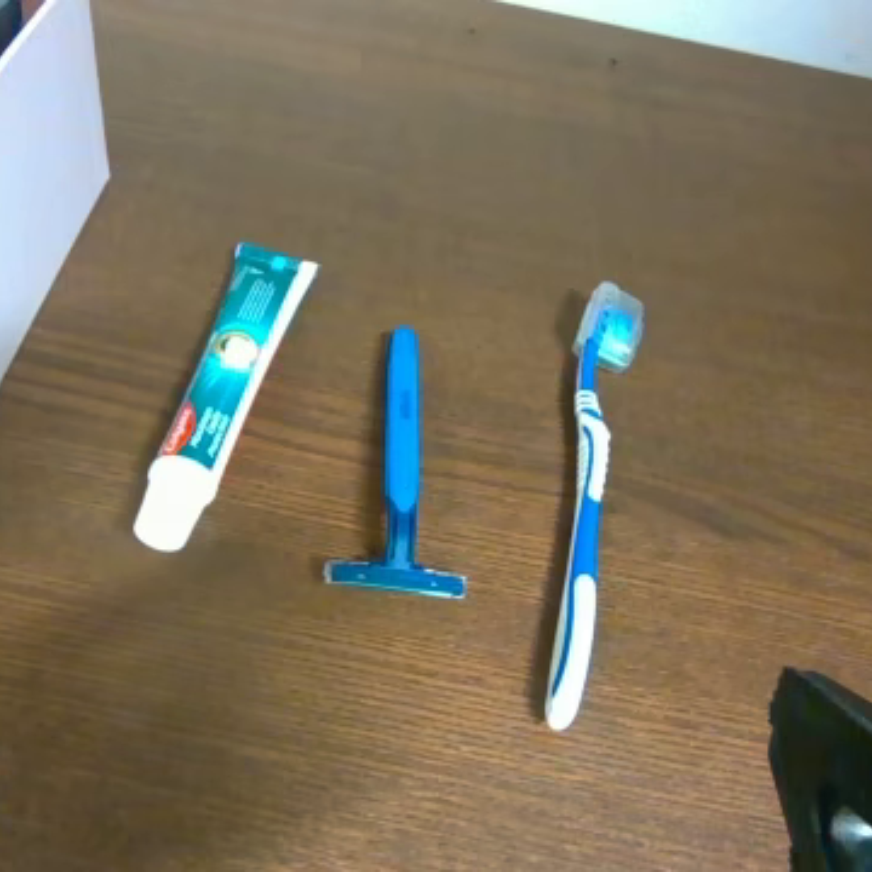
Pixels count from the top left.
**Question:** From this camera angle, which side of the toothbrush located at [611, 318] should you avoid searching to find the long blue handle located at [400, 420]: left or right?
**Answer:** right

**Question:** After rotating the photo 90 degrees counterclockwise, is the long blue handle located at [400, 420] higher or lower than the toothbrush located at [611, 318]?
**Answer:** lower

